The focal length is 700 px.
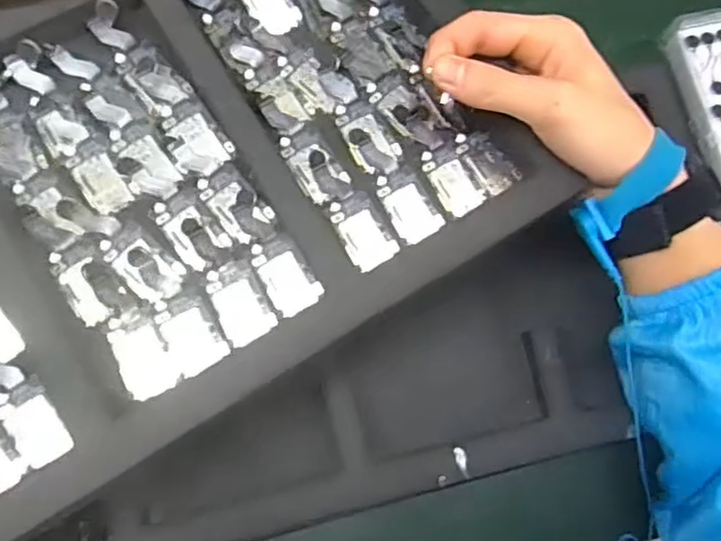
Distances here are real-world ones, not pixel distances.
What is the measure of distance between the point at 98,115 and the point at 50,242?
0.065 meters

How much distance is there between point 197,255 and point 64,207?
0.065 metres

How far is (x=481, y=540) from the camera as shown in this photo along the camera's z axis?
40.9 cm

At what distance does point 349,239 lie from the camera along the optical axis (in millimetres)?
345

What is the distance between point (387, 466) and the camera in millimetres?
378

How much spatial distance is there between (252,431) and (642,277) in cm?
21.9

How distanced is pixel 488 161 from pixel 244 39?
139mm

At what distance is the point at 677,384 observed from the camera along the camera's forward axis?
32.8 cm

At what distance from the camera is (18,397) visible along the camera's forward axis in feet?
1.091

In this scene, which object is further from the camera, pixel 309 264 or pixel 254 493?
pixel 254 493

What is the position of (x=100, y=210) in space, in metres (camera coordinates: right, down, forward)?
(-0.119, -0.029, 0.349)

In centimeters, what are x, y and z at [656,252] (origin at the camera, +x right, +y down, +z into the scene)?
(14.9, -0.9, 33.4)

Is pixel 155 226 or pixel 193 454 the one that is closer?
pixel 155 226

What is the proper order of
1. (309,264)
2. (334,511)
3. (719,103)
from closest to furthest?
(309,264)
(334,511)
(719,103)

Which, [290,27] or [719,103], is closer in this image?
[290,27]

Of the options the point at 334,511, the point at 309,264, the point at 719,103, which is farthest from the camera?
the point at 719,103

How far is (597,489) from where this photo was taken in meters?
0.406

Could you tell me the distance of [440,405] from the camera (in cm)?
41.9

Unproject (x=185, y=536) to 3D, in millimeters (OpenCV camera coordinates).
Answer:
(-86, 134, 381)

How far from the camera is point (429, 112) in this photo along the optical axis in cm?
35.3

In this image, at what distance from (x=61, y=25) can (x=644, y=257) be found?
312 mm

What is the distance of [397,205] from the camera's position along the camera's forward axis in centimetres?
34.6

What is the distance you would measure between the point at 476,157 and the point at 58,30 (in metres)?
0.215
